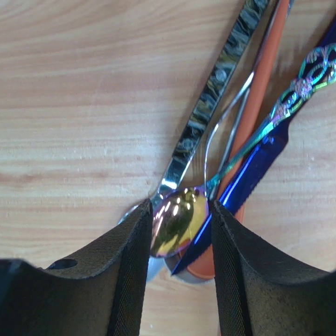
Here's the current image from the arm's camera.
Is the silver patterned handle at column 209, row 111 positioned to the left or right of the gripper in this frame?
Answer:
right
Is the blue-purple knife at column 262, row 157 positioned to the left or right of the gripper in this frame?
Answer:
right
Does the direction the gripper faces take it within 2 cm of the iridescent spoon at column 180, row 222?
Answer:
no
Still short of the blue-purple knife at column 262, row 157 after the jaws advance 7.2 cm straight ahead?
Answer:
no
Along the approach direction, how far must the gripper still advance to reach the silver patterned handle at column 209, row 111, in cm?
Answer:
approx. 6.6 cm
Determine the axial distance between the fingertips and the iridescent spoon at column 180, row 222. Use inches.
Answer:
approx. 0.8 in
